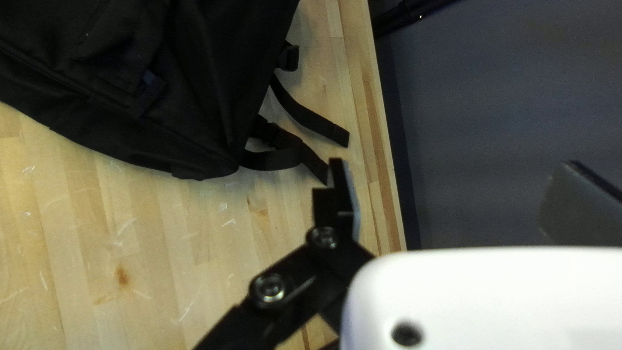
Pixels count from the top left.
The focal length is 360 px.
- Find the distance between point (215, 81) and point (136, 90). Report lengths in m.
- 0.080 m
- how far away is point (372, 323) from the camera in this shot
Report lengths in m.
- 0.074 m
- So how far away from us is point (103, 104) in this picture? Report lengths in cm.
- 35.8 cm
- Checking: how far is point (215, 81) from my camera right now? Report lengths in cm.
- 38.6 cm
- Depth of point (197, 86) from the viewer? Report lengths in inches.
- 15.6 in
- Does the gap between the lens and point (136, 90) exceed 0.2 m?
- yes
